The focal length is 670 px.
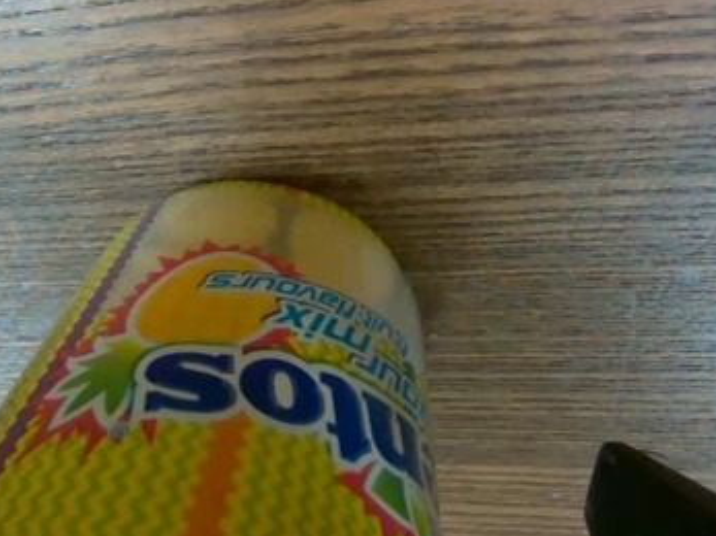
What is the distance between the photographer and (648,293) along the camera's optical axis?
12.1cm

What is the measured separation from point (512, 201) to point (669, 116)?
25 mm

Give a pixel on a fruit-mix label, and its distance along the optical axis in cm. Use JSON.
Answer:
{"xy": [230, 396], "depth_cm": 6.7}

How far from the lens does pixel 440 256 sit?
11.8cm

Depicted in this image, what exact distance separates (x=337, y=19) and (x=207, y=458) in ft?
0.215

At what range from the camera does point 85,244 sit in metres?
0.119

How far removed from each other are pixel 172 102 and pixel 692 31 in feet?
0.250

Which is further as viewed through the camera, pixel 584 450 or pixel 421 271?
pixel 584 450

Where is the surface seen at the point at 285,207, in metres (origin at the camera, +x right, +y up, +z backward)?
(-0.011, 0.009, -0.103)

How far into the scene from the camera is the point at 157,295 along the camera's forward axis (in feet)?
0.262

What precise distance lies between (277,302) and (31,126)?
0.059m

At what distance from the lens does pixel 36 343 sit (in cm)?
13.2

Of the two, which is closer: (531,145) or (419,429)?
(419,429)

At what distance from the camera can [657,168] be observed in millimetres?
109

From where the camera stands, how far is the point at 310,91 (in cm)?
10.2

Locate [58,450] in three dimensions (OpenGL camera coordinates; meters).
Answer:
(-0.028, -0.017, -0.061)

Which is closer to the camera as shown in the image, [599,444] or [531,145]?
[531,145]

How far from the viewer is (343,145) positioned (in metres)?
0.107
